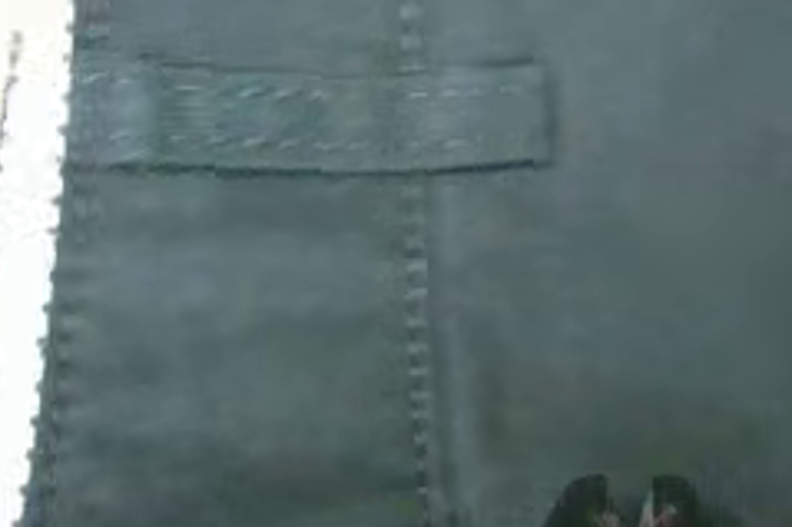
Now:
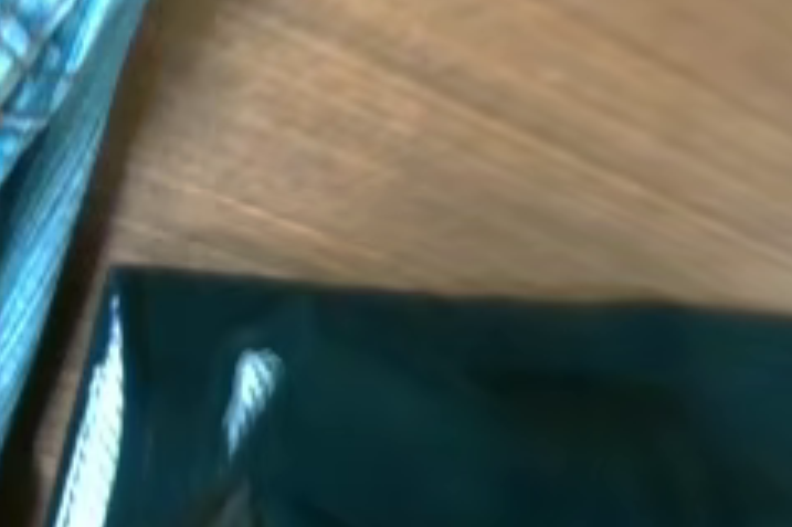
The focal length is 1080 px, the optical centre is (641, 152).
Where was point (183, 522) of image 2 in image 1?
on the gripper
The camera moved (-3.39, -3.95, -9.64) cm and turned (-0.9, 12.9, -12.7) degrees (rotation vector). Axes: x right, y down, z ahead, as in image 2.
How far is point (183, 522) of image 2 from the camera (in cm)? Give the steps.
In image 1: it moves with the camera, so can't triangulate
Estimated depth ≈ 8.4 cm
